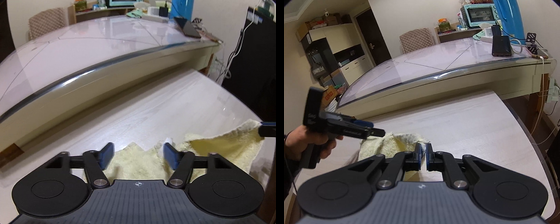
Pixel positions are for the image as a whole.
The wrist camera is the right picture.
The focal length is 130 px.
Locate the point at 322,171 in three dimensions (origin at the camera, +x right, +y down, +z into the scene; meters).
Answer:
(-0.340, 0.182, 0.309)

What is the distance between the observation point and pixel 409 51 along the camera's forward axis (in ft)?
4.864

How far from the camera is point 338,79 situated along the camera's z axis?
2174 millimetres

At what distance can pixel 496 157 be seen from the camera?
0.655ft

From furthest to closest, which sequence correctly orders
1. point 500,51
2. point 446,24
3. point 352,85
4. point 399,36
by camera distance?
1. point 399,36
2. point 446,24
3. point 352,85
4. point 500,51

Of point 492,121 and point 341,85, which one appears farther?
point 341,85

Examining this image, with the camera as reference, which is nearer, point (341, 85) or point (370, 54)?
point (341, 85)

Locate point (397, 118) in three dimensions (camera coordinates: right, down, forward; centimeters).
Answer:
(-8.0, 0.4, 40.8)

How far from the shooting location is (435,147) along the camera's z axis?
0.269 metres

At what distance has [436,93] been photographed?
15.73 inches

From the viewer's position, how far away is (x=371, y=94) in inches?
16.31

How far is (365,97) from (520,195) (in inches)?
18.26

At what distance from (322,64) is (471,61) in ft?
8.966

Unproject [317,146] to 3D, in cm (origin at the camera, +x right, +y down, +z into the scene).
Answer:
(-20.7, 5.7, 18.6)

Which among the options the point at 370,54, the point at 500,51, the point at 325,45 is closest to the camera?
the point at 500,51

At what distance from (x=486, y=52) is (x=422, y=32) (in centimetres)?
125.0

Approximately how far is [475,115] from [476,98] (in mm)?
75

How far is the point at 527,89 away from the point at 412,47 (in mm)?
1438

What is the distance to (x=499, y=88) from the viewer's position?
14.64 inches

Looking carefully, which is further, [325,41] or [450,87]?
[325,41]

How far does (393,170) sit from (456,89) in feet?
1.184

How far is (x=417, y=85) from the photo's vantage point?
379 mm

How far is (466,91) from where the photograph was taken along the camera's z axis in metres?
0.391
